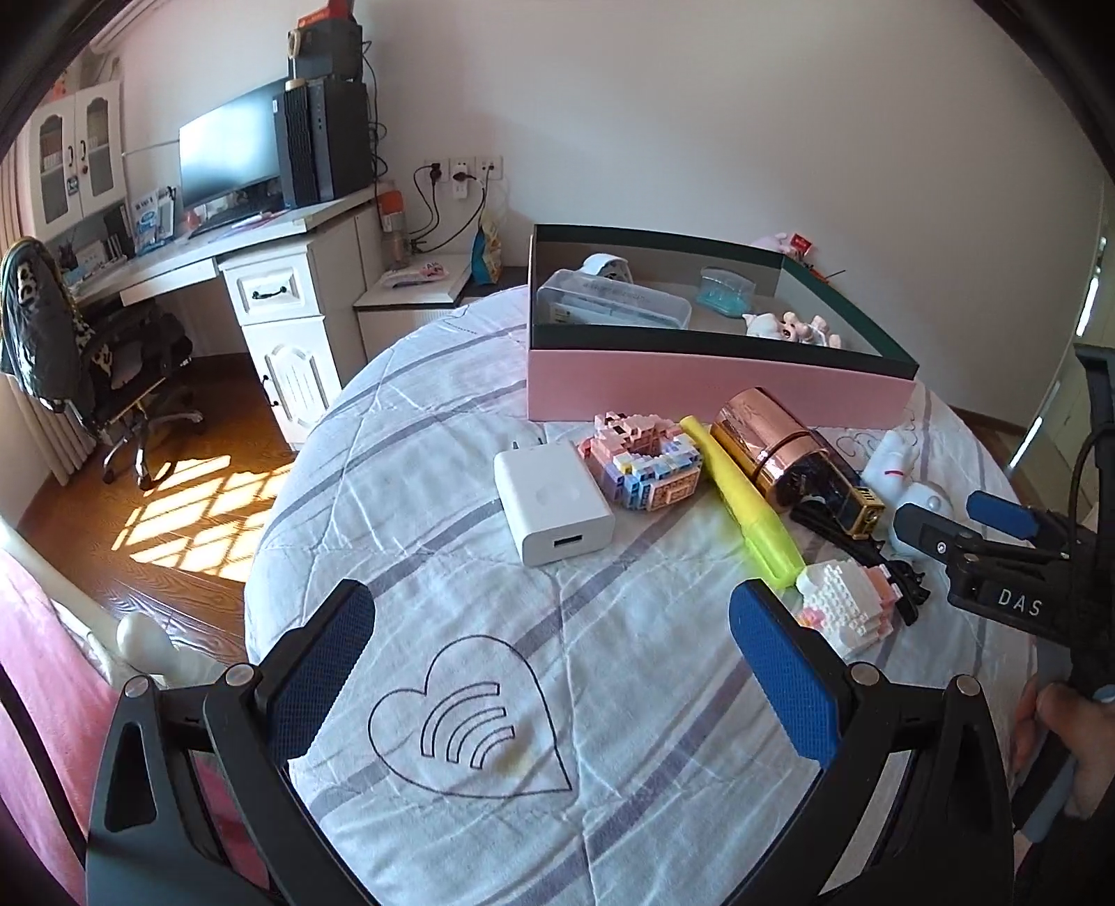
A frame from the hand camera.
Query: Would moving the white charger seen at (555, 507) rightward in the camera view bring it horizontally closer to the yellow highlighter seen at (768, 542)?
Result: yes
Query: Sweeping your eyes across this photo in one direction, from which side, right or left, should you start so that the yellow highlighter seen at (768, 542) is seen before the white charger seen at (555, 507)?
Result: right
